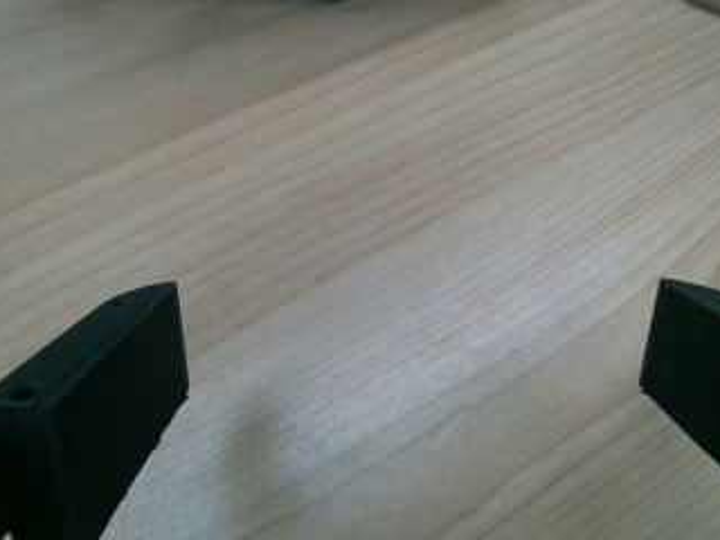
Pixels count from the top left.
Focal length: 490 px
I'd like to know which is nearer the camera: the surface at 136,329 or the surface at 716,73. the surface at 136,329
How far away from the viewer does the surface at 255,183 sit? 18.8 centimeters
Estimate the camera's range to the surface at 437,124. 20.0 centimeters
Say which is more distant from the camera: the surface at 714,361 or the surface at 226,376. the surface at 226,376
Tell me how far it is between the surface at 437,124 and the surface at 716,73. 12.5 centimeters
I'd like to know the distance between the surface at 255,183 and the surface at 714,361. 15.4 centimeters
